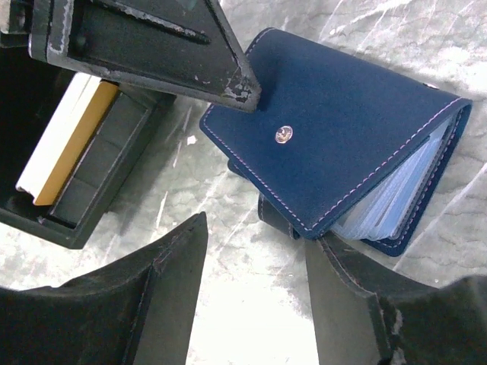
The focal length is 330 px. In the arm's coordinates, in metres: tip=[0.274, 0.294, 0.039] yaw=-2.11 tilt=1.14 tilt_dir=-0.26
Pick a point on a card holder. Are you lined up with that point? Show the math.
Card holder: pixel (340, 148)
Where the gripper would land if lowered vertically: (271, 224)
Error right in the image ≈ 0.043 m
Error up in the image ≈ 0.027 m
Image right, in the arm's axes = (cos(yaw), sin(yaw)) = (cos(-2.11), sin(-2.11)) = (-0.513, -0.858)
Image up, in the arm's axes = (-sin(yaw), cos(yaw)) = (0.858, -0.513)
Move = error right × image right + error up × image up = 0.043 × (-0.513, -0.858) + 0.027 × (0.858, -0.513) = (0.001, -0.051) m
New position = tip + move = (0.274, 0.294) + (0.001, -0.051) = (0.275, 0.243) m
Length of the move = √(0.001² + (-0.051)²) = 0.051 m
Lined up (within 0.02 m)? 0.051 ≥ 0.02, so no
